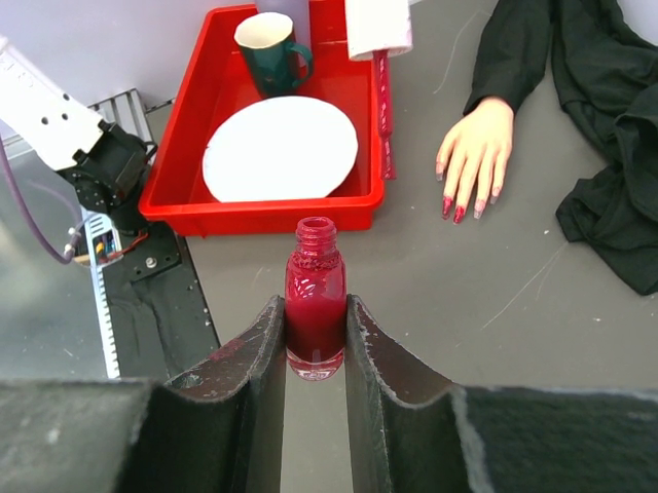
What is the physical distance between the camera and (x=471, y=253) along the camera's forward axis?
477 mm

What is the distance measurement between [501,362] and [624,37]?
0.525 meters

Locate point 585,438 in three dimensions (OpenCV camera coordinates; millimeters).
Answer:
(23, 17, 36)

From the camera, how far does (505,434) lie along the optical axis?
36 millimetres

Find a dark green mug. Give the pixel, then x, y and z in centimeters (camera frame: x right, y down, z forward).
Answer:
[269,46], at (-8.2, -28.3, 55.6)

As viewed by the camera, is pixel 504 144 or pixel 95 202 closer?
pixel 95 202

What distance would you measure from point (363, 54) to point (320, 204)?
340mm

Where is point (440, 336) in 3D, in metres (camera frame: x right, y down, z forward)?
(0.120, 0.093, 0.432)

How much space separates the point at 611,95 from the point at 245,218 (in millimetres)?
503

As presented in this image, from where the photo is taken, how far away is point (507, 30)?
23.68 inches

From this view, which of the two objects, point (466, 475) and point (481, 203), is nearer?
point (466, 475)

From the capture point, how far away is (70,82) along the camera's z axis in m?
0.683

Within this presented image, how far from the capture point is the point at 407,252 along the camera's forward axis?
1.605 ft

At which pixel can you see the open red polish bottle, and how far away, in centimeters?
(316, 298), 11.9 centimeters

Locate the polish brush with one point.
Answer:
(386, 114)

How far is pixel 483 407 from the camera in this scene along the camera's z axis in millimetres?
37

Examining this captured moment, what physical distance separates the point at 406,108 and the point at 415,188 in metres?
0.157

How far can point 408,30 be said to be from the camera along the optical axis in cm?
10.1

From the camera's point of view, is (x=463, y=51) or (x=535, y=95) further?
(x=463, y=51)

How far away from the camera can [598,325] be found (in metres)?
0.415
